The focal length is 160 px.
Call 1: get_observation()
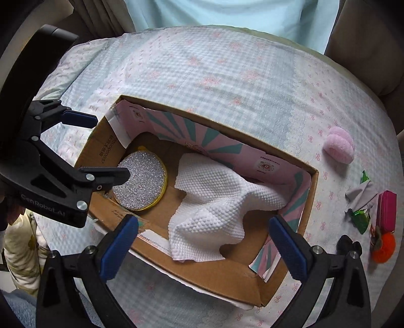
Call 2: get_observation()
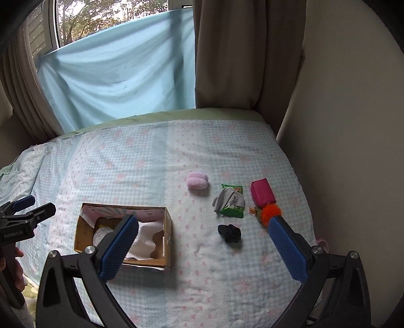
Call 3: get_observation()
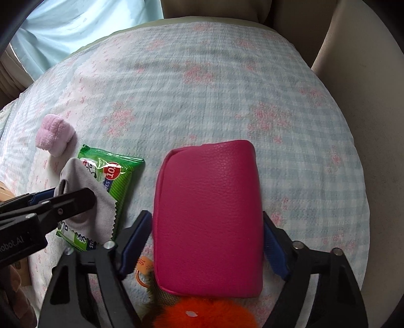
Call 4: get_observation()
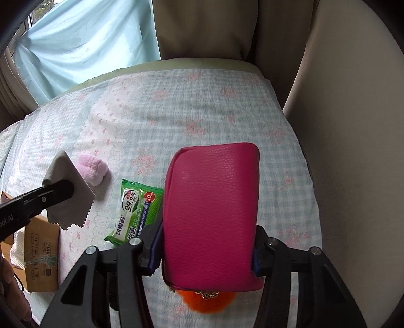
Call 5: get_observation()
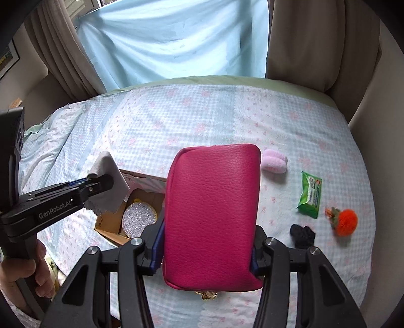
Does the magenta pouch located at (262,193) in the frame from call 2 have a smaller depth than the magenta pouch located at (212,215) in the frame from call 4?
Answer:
No
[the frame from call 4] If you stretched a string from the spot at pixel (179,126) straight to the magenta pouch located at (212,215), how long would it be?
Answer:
Around 10.0 inches
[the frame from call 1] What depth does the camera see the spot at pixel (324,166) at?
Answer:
Around 9.2 inches
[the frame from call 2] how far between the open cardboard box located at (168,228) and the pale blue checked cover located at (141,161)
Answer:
Around 13.5 inches
